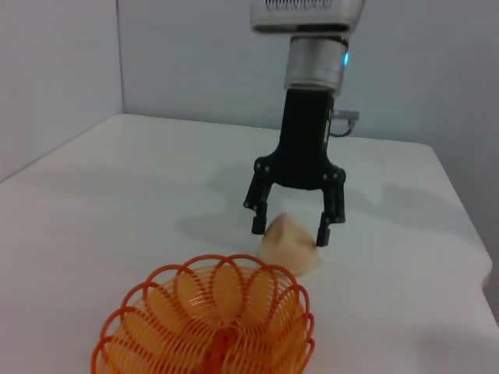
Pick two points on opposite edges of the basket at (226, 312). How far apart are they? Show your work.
Real size ~ 13.1 cm
Opposite edges: (111, 314), (311, 314)
Apparent size = 311 - 111 = 200 px
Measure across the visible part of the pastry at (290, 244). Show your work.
Real size ~ 5.8 cm
Opposite edges: (265, 233), (319, 258)
Apparent size = sqrt((319 - 265)**2 + (258 - 233)**2) = 60 px
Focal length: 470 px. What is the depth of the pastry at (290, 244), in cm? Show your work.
Depth = focal length * real size / apparent size = 470 * 5.8 / 60 = 45.4 cm
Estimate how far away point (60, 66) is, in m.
0.684
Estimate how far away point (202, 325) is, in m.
0.353
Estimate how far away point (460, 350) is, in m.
0.382
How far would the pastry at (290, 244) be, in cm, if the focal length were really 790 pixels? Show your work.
Depth = focal length * real size / apparent size = 790 * 5.8 / 60 = 76.4 cm
